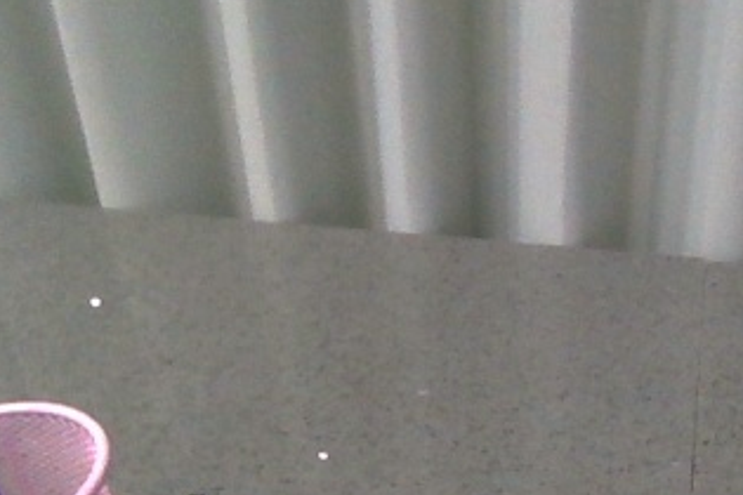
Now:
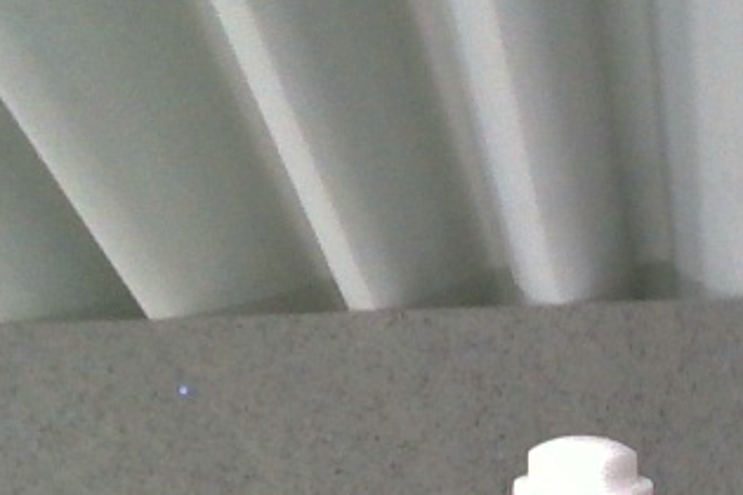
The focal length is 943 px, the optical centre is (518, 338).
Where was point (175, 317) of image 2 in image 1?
[123, 208]
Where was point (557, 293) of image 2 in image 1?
[409, 223]
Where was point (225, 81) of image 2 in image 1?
[205, 28]
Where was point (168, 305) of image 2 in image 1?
[120, 196]
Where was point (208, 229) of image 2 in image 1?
[166, 140]
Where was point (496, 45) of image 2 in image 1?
[387, 13]
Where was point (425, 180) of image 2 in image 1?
[330, 127]
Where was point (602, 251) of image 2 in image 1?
[446, 196]
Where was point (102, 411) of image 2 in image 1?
[50, 244]
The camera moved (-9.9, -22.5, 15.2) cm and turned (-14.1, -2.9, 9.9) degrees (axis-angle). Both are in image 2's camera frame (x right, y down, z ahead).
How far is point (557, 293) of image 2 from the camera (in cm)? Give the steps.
Match in image 1: (409, 223)
Lens distortion: small
Corrected for the turn = (409, 223) rotated by (14.1, 2.9, -9.9) degrees = (412, -4)
Parallax in y = -4 - 293 = -297 px
Pixels from centre = -4 - 338 = -342 px
Depth = (focal length × move down - pixels from centre × move ahead) / parallax = (943 × (-22.5) - (-342) × 15.2) / (-297) = (-21217.5 - (-5198.4)) / (-297) = -16019.1 / (-297) = 53.9 cm
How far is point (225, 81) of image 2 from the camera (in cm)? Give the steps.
Match in image 1: (205, 28)
Lens distortion: small
Corrected for the turn = (205, 28) rotated by (14.1, 2.9, -9.9) degrees = (151, -184)
Parallax in y = -184 - 81 = -265 px
Pixels from centre = -184 - 338 = -522 px
Depth = (focal length × move down - pixels from centre × move ahead) / parallax = (943 × (-22.5) - (-522) × 15.2) / (-265) = (-21217.5 - (-7934.4)) / (-265) = -13283.1 / (-265) = 50.1 cm
